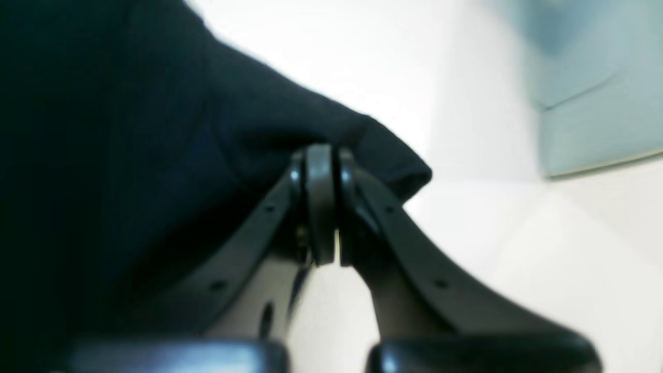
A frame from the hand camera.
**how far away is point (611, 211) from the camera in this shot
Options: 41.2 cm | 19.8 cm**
41.2 cm

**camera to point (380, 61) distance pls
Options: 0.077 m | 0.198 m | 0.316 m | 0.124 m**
0.316 m

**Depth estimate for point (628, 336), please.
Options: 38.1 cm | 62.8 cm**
38.1 cm

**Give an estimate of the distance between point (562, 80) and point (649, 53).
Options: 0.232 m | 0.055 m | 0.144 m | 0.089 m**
0.089 m

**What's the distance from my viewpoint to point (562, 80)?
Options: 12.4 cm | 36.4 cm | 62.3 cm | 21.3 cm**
36.4 cm

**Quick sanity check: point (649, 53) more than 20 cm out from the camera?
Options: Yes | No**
Yes

